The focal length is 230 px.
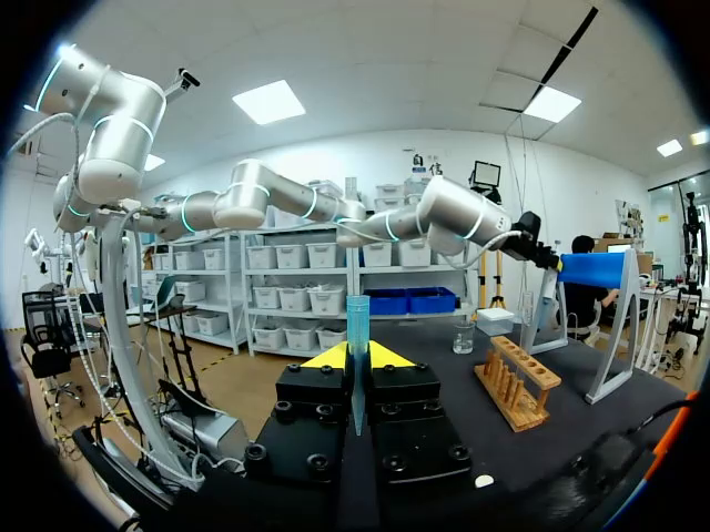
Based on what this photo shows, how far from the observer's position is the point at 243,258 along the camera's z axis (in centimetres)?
227.0

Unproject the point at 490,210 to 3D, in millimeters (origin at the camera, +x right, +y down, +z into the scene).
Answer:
(259, -96, 404)

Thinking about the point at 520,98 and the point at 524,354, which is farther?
the point at 520,98

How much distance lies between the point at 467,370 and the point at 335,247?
1802 mm

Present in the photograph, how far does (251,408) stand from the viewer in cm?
128.0

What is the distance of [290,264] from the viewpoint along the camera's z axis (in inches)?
87.98

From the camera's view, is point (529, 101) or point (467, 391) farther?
point (529, 101)

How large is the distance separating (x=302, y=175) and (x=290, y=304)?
5.207ft

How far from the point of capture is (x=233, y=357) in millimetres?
2129

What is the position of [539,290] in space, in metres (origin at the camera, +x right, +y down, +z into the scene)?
(2.255, 0.403, 2.277)

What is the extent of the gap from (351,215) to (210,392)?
1.80 metres

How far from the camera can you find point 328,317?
2.08 meters

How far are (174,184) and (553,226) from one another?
6.03 metres

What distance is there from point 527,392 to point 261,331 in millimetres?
2356

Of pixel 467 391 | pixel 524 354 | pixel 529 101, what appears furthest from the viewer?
pixel 529 101

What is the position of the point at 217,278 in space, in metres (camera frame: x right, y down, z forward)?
(-1.991, 0.280, 2.857)

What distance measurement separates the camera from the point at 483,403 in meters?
0.32

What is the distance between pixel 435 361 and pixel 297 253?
6.155 ft

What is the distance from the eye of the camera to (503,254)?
7.782 ft

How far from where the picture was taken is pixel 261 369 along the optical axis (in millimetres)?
1932

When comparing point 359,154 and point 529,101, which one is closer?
point 529,101

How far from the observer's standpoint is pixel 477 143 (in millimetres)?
2443

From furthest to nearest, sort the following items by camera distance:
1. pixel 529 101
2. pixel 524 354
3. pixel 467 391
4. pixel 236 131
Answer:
pixel 236 131 > pixel 529 101 > pixel 467 391 > pixel 524 354
